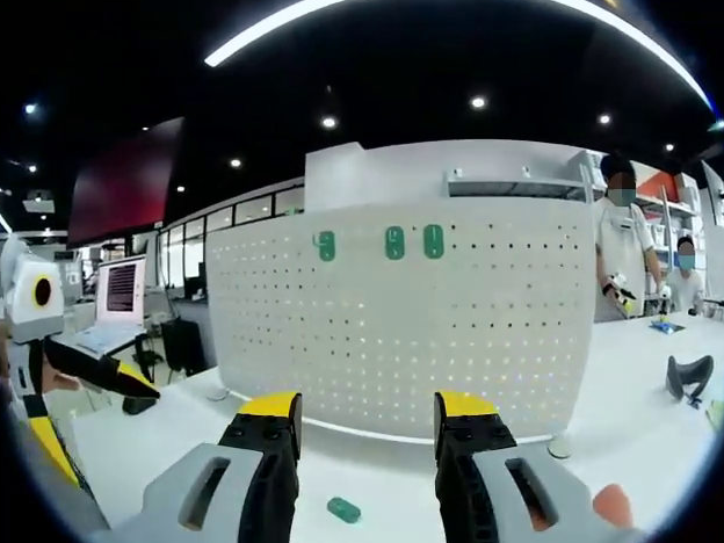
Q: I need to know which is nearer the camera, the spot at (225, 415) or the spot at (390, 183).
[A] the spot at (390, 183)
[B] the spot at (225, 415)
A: B
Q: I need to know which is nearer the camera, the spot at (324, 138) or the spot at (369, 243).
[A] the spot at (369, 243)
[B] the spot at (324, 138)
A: A
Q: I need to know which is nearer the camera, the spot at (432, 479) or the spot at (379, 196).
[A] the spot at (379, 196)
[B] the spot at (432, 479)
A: B
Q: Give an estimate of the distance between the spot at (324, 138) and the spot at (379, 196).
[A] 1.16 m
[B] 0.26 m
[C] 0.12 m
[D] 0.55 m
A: A
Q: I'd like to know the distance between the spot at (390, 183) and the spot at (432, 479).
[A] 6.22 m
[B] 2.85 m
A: B
